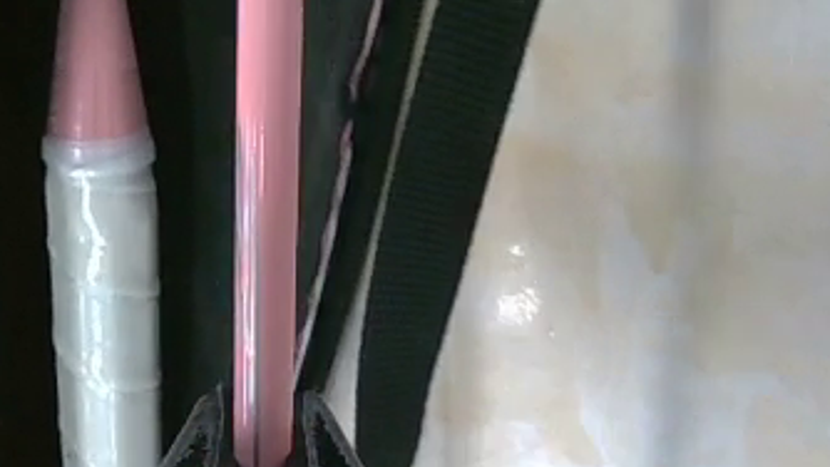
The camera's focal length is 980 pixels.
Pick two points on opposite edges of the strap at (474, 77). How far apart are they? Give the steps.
True span ≈ 1.8 cm
Endpoints: (422, 63), (513, 88)
Span in the image = √((513 - 422)² + (88 - 63)²) = 94 px
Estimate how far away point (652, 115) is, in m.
0.165
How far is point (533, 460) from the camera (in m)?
0.205
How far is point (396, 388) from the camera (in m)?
0.222
